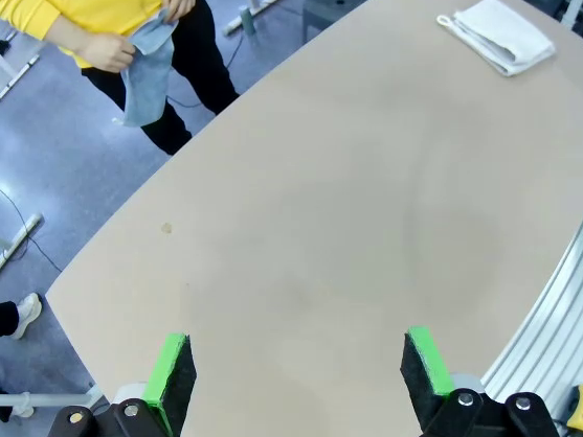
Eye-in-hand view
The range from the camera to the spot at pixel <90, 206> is 172 centimetres.
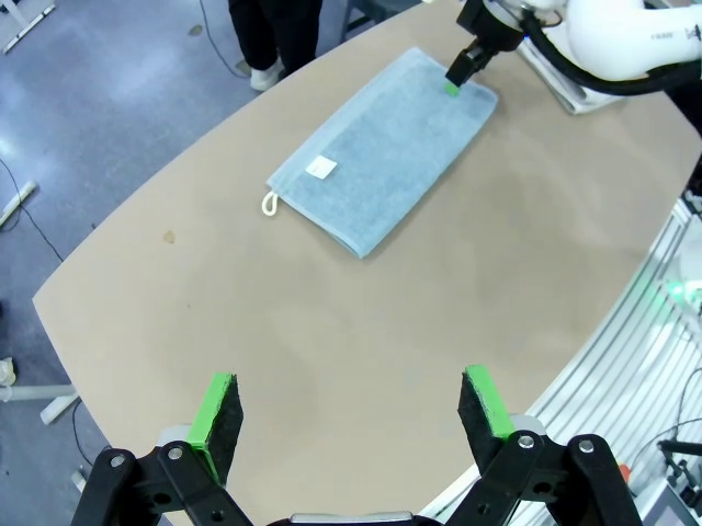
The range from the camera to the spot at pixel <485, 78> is 59 centimetres.
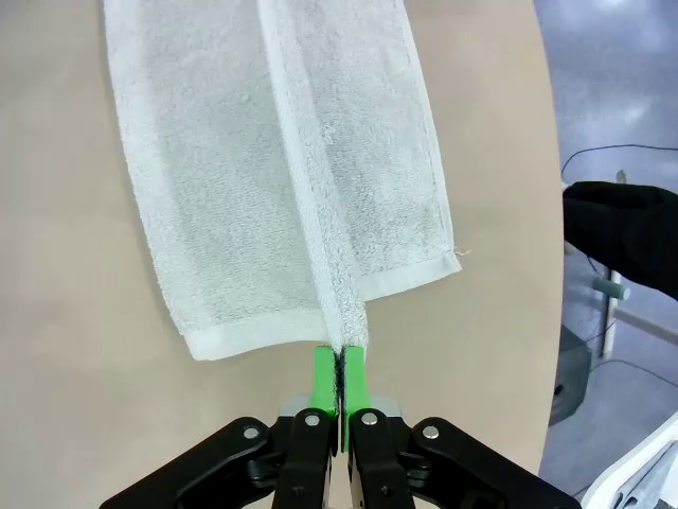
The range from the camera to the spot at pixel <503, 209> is 26 centimetres.
